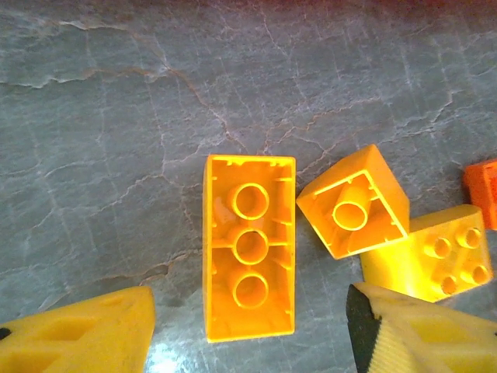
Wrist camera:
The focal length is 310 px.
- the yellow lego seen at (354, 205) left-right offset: right by 4 centimetres
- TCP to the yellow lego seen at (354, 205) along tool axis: 4 centimetres
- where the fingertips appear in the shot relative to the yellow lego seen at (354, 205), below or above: below
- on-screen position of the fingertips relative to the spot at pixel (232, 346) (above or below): above
